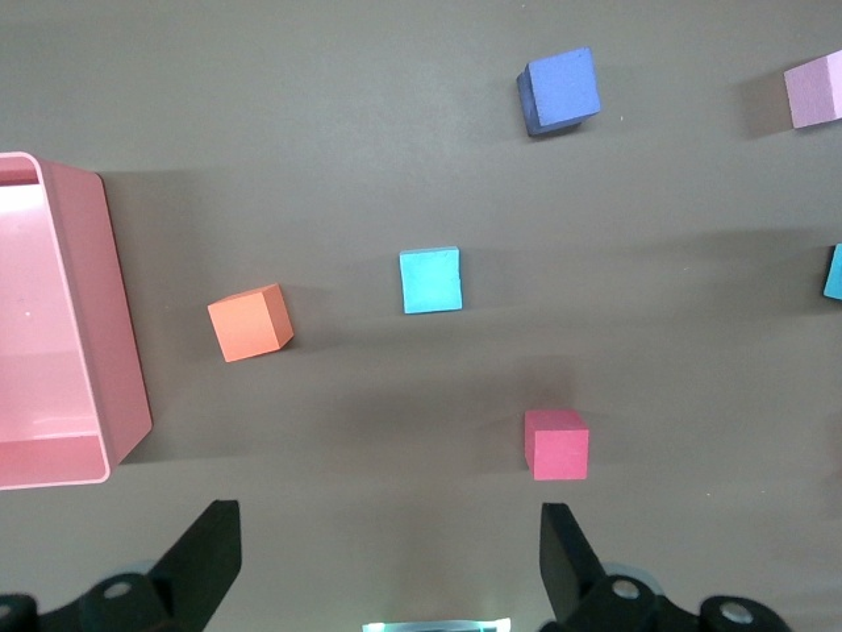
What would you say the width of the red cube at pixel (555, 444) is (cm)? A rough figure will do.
about 7 centimeters
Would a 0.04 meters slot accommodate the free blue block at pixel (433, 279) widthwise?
no
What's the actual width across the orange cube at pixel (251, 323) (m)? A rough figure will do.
about 0.08 meters
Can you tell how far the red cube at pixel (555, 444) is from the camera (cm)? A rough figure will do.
about 55 centimeters
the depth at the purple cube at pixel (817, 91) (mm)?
about 498 millimeters
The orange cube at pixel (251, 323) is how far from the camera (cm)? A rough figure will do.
about 52 centimeters
